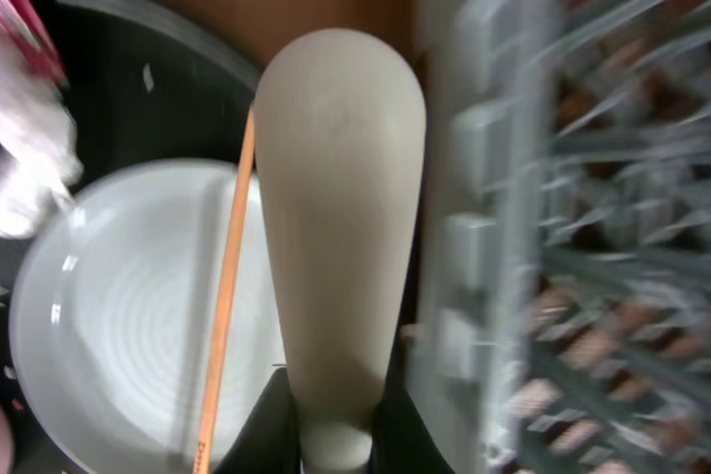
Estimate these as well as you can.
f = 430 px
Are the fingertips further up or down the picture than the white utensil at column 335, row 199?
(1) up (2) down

2

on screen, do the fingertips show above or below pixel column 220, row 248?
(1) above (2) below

2

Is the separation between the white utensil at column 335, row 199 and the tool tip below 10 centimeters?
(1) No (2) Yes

2

